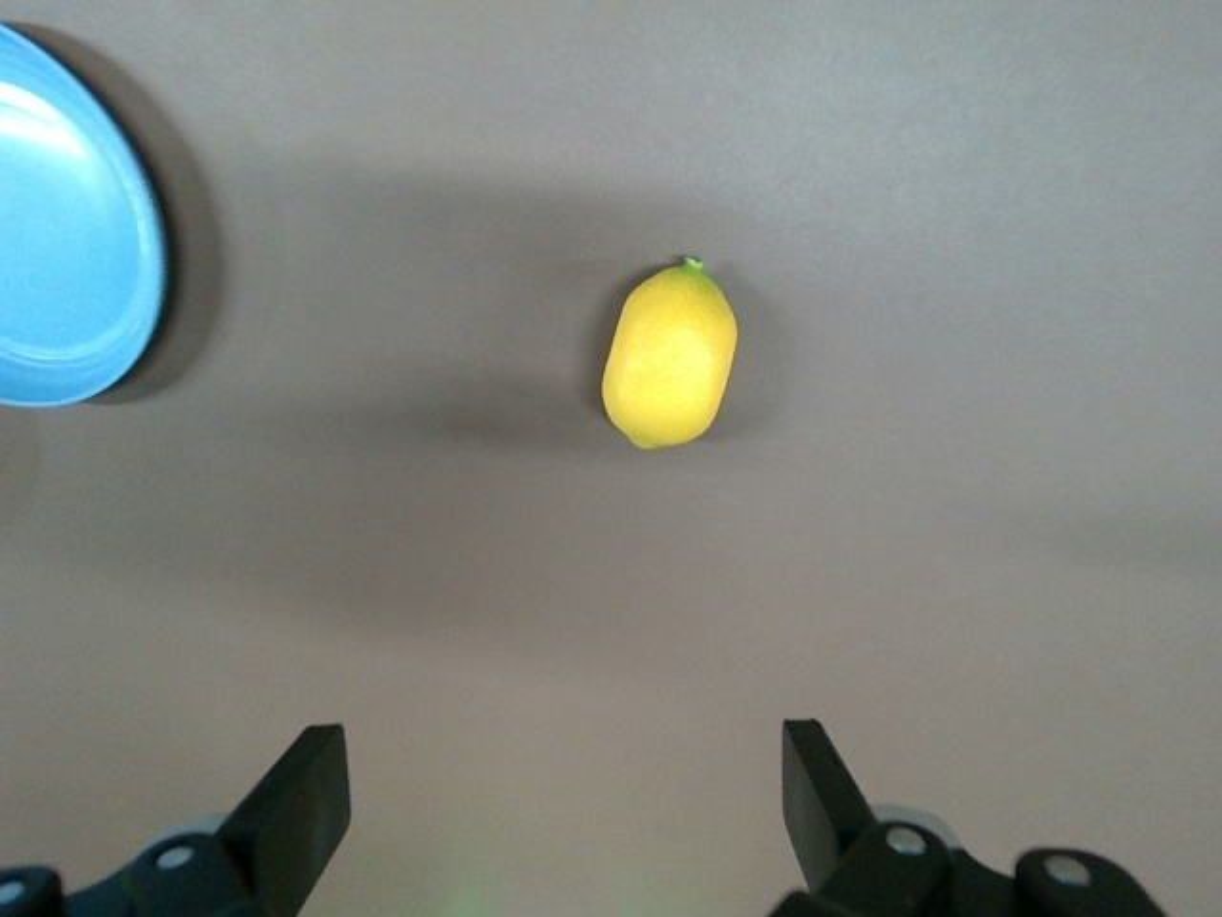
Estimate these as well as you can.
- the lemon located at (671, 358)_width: 5.5 cm
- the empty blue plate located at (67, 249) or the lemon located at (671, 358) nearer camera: the lemon
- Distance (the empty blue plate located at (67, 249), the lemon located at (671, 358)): 33.7 cm
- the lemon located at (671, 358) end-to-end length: 9.2 cm
